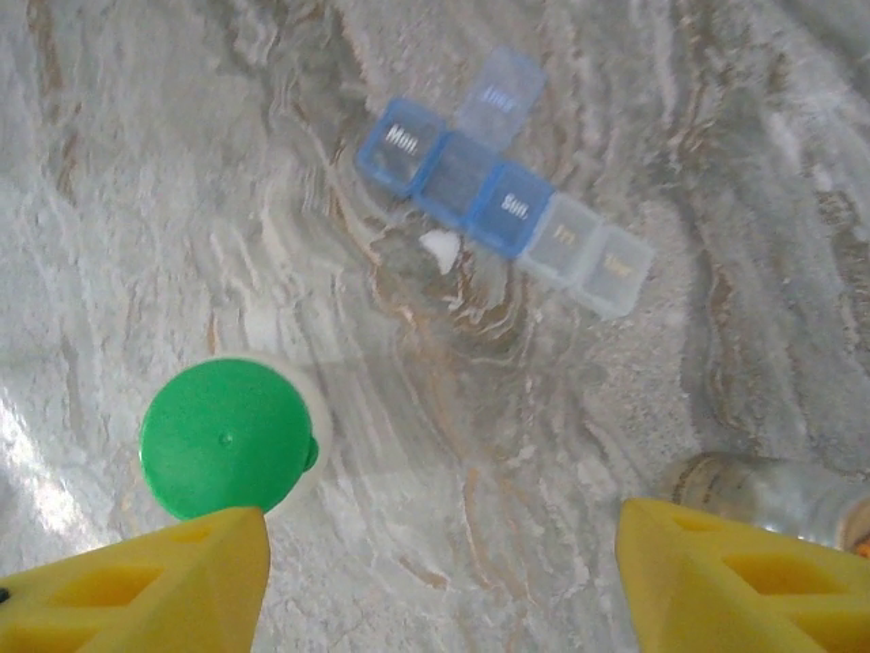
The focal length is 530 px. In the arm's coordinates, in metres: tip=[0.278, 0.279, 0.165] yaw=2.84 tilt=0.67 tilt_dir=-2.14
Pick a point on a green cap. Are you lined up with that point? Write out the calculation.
Green cap: at (227, 441)
Spot straight below the gripper: (374, 474)
Gap right in the image: about -0.044 m
Gap up in the image: about 0.016 m
Image right, in the arm's axes = (cos(yaw), sin(yaw)) = (cos(2.84), sin(2.84)) = (-0.955, 0.297)
Image up, in the arm's axes = (-sin(yaw), cos(yaw)) = (-0.297, -0.955)
Move = gap right * image right + gap up * image up = -0.044 * (-0.955, 0.297) + 0.016 * (-0.297, -0.955) = (0.037, -0.028) m
New position = tip + move = (0.278, 0.279) + (0.037, -0.028) = (0.315, 0.251) m
Length of the move = sqrt(0.037^2 + (-0.028)^2) = 0.046 m
Lined up (within 0.02 m)? 0.046 >= 0.02, so no
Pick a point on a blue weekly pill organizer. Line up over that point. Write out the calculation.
Blue weekly pill organizer: at (454, 173)
Spot straight below the gripper: (374, 474)
Gap right in the image: about 0.034 m
Gap up in the image: about 0.134 m
Image right, in the arm's axes = (cos(yaw), sin(yaw)) = (cos(2.84), sin(2.84)) = (-0.955, 0.297)
Image up, in the arm's axes = (-sin(yaw), cos(yaw)) = (-0.297, -0.955)
Move = gap right * image right + gap up * image up = 0.034 * (-0.955, 0.297) + 0.134 * (-0.297, -0.955) = (-0.072, -0.118) m
New position = tip + move = (0.278, 0.279) + (-0.072, -0.118) = (0.206, 0.161) m
Length of the move = sqrt((-0.072)^2 + (-0.118)^2) = 0.138 m
Already lined up (within 0.02 m)? 0.138 >= 0.02, so no
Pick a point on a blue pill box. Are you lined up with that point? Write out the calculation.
Blue pill box: at (397, 155)
Spot straight below the gripper: (374, 474)
Gap right in the image: about 0.007 m
Gap up in the image: about 0.138 m
Image right, in the arm's axes = (cos(yaw), sin(yaw)) = (cos(2.84), sin(2.84)) = (-0.955, 0.297)
Image up, in the arm's axes = (-sin(yaw), cos(yaw)) = (-0.297, -0.955)
Move = gap right * image right + gap up * image up = 0.007 * (-0.955, 0.297) + 0.138 * (-0.297, -0.955) = (-0.048, -0.130) m
New position = tip + move = (0.278, 0.279) + (-0.048, -0.130) = (0.230, 0.149) m
Length of the move = sqrt((-0.048)^2 + (-0.130)^2) = 0.139 m
Lined up (within 0.02 m)? 0.139 >= 0.02, so no
